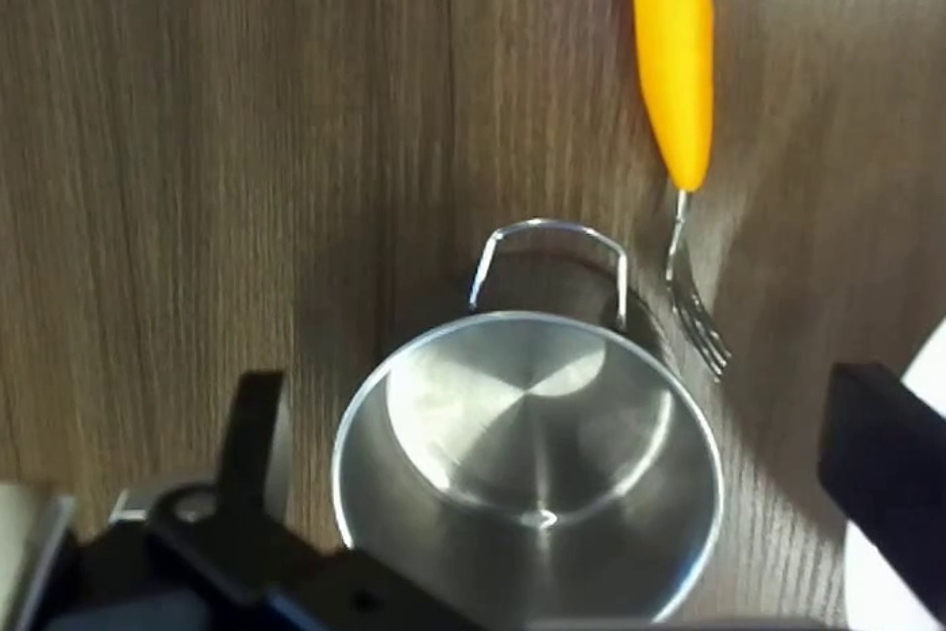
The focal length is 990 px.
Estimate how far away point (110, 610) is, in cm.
11.0
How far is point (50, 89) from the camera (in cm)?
30.7
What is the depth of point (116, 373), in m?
0.334
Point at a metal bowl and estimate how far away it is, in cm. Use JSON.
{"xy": [525, 474], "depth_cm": 31.4}
